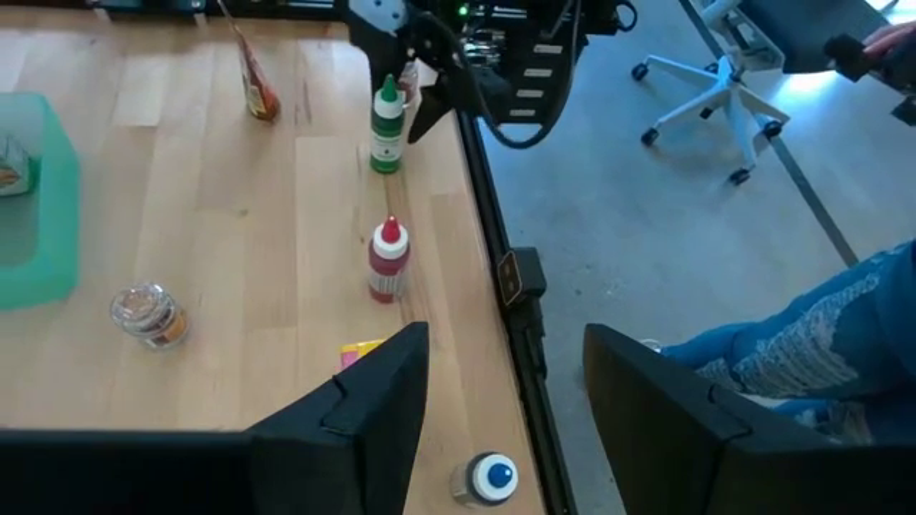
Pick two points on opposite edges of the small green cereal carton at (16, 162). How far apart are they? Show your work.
True size ≈ 4.8 cm
Edge pixels: (16, 140), (16, 193)
Size in the image = 193 − 140 = 53 px
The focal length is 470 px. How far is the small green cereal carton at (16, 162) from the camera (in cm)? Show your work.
Distance from the camera = focal length × true size ÷ size in the image = 470 × 4.8 ÷ 53 = 42.6 cm
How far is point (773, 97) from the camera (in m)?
2.16
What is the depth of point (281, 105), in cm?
54.0
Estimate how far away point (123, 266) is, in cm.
41.6
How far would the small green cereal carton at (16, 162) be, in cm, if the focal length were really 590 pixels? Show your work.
Distance from the camera = focal length × true size ÷ size in the image = 590 × 4.8 ÷ 53 = 53.4 cm
